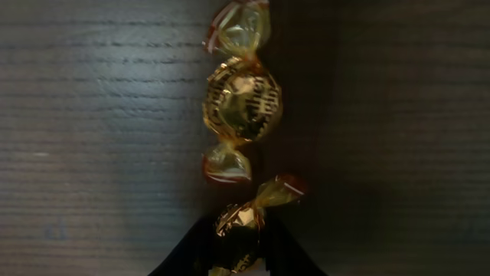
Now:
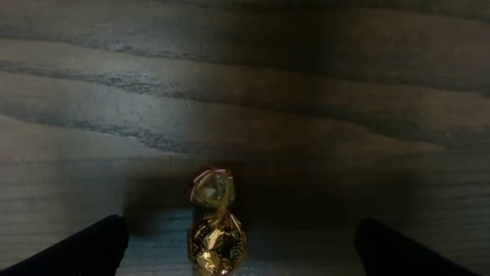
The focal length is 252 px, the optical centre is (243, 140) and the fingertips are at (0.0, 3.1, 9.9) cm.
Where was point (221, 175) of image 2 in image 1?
[250, 10]
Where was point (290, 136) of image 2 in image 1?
out of view
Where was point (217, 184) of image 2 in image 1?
[245, 24]
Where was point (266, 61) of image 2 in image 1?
out of view
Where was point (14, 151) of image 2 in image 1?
out of view
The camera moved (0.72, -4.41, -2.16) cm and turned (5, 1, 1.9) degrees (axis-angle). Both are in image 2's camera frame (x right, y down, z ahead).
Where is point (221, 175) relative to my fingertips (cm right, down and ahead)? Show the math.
Same point in image 1: (250, 10)
Lens distortion: small
Corrected for the turn = (250, 10) rotated by (-5, -1, -1.9) degrees = (242, 37)
Parallax in y = 37 - 175 = -138 px
Pixels from centre = 37 - 140 = -103 px
Depth = (focal length * move down - pixels from centre * move ahead) / parallax = (252 * (-4.41) - (-103) * (-2.16)) / (-138) = (-1111.32 - 222.48) / (-138) = -1333.8 / (-138) = 9.7 cm
Right of the camera = (x - centre x) * depth / focal length = (221 - 243) * 9.7 / 252 = -0.8 cm
Down from the camera = (y - centre y) * depth / focal length = (175 - 140) * 9.7 / 252 = 1.3 cm
Offset = (right, down, depth) - fingertips = (-0.8, 1.3, 9.7) - (0.0, 3.1, 9.9) = (-0.8, -1.8, -0.2) cm
Between the fingers? maybe
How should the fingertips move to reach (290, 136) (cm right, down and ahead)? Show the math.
Same point in image 1: out of view, so can't triangulate
Estimated depth ≈ 9.8 cm
Right of the camera = (x - centre x) * depth / focal length = (290 - 243) * 9.8 / 252 = 1.8 cm
Down from the camera = (y - centre y) * depth / focal length = (136 - 140) * 9.8 / 252 = -0.2 cm
Offset = (right, down, depth) - fingertips = (1.8, -0.2, 9.8) - (0.0, 3.1, 9.9) = (1.8, -3.3, -0.1) cm
Between the fingers? no
